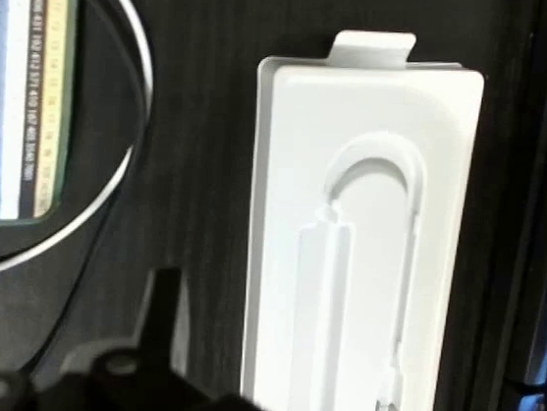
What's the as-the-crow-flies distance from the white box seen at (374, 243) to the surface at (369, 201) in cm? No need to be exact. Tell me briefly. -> They're about 2cm apart.
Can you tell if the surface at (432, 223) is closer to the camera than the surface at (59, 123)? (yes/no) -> No
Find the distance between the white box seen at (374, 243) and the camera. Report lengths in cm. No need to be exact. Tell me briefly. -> That's 32cm.
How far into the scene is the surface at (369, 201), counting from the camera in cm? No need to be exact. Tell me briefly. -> Looks like 31cm.
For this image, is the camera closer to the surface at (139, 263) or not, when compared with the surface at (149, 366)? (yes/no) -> No
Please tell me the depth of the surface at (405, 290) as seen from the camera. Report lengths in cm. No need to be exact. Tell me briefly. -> Roughly 33cm.
